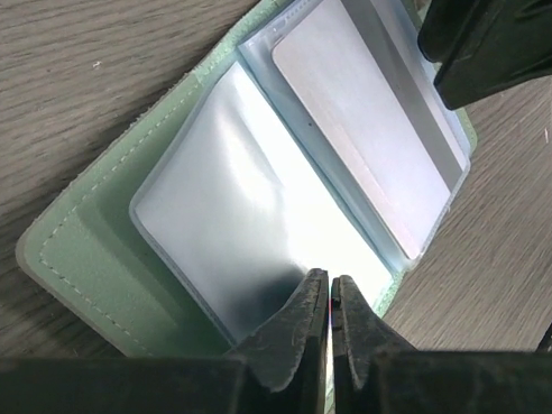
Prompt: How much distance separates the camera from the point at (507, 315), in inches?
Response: Depth: 9.0 in.

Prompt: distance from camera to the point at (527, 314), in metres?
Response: Estimated at 0.243 m.

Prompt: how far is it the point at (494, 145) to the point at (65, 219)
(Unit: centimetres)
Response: Looks like 19.5 cm.

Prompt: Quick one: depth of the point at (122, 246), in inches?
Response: That's 4.6 in.

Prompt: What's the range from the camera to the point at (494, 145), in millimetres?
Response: Its depth is about 227 mm.

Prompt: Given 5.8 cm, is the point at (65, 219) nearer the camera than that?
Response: no

